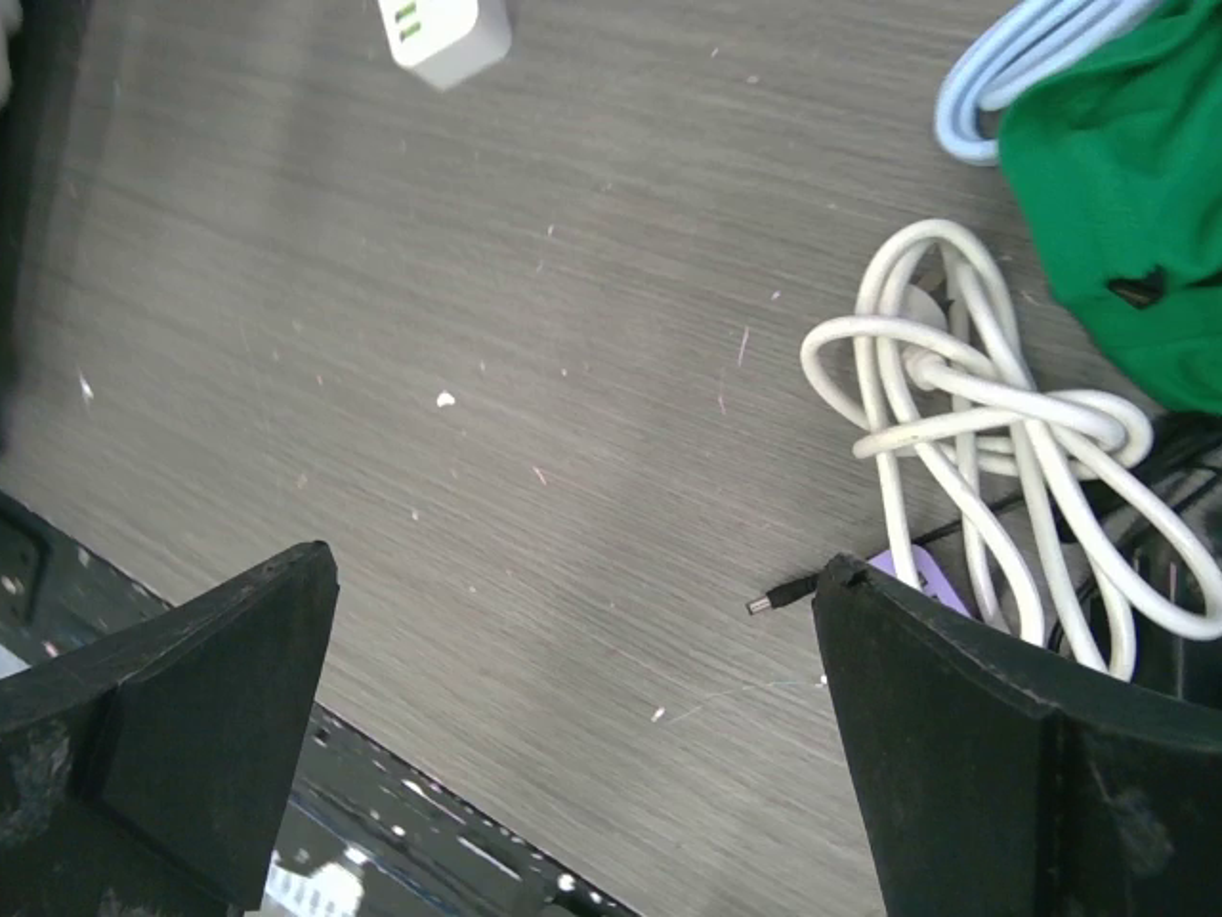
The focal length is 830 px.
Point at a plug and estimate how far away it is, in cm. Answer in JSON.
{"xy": [447, 37], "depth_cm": 37.1}
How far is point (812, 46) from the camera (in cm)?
33.4
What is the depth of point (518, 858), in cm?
41.8
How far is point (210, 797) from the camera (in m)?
0.105
